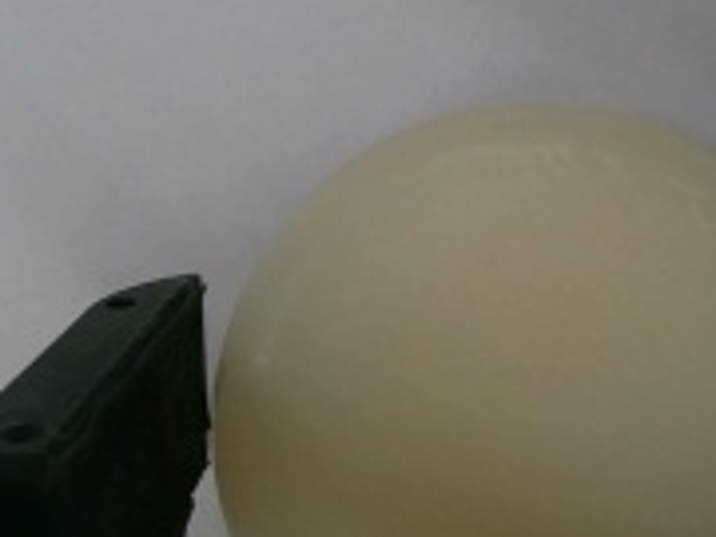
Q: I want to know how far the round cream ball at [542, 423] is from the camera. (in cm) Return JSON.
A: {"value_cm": 7.2}
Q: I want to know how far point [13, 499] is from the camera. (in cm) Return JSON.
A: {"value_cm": 6.4}
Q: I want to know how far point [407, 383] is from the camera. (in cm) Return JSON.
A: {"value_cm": 7.4}
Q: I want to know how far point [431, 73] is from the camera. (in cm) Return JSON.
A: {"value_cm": 11.6}
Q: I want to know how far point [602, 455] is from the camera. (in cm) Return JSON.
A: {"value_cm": 7.1}
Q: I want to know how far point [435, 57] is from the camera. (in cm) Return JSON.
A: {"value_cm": 11.5}
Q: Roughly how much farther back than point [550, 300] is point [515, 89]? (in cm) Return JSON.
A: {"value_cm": 4.2}
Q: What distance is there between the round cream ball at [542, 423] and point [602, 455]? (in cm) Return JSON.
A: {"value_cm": 0.6}
